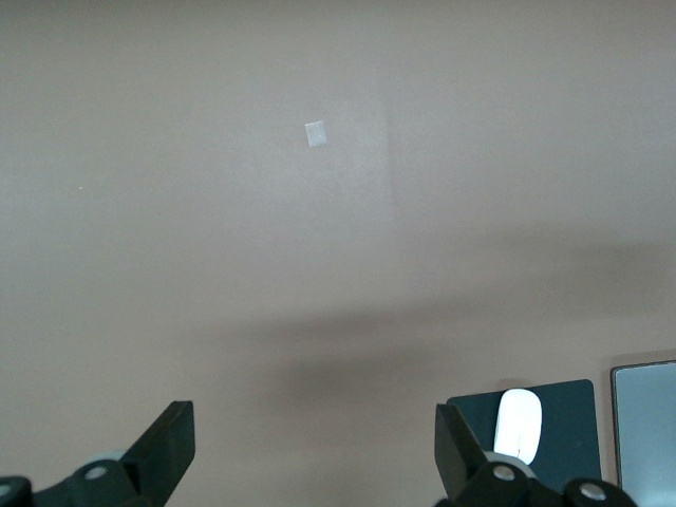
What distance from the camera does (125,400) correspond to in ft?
1.88

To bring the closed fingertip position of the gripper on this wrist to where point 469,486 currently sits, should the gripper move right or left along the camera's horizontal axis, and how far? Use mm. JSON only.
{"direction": "right", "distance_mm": 43}

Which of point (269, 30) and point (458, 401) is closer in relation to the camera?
point (269, 30)

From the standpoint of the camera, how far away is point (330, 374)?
56.6cm

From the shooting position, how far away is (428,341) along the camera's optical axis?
0.56 meters

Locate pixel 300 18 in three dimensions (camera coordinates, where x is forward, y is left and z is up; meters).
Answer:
(0.522, 0.052, 0.308)

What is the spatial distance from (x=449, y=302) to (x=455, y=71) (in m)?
0.30

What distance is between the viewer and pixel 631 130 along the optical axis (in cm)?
53.2

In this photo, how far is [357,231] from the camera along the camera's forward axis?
1.797 ft

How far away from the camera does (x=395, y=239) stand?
54.8 centimetres

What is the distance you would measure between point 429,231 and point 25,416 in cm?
62.2

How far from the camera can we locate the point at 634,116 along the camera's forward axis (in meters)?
0.53

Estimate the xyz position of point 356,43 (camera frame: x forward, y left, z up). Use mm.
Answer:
(524, -20, 276)

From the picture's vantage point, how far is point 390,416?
57.1cm

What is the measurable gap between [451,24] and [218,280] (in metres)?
0.45

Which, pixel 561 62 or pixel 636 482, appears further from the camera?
pixel 636 482

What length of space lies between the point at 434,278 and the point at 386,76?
0.893ft

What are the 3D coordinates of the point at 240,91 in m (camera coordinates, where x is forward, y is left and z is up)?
(0.532, 0.132, 0.218)

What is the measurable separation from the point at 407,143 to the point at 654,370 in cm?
45.6

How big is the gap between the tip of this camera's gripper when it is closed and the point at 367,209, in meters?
0.40

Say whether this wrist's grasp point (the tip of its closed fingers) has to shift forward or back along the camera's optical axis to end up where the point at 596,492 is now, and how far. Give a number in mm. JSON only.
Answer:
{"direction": "back", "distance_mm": 71}

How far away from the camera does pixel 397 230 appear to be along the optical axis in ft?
1.79

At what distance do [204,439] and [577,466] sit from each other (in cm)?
52.7

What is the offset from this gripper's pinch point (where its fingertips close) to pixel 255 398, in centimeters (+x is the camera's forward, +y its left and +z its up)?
(40.6, 11.0, -13.4)
